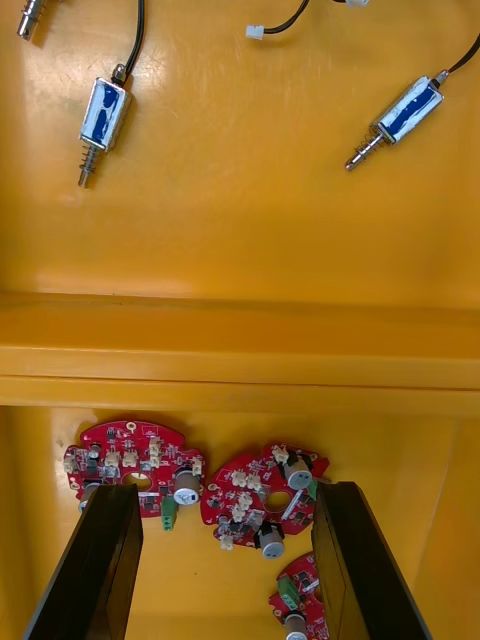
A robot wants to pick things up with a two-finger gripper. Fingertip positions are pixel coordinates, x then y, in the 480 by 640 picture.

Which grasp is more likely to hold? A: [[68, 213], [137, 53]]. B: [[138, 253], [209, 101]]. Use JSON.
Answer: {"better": "A", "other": "misses"}

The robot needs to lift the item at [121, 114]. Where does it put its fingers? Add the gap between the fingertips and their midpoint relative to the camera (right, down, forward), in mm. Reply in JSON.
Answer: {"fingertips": [[67, 121], [135, 155]], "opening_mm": 37, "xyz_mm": [-66, -88, 202]}

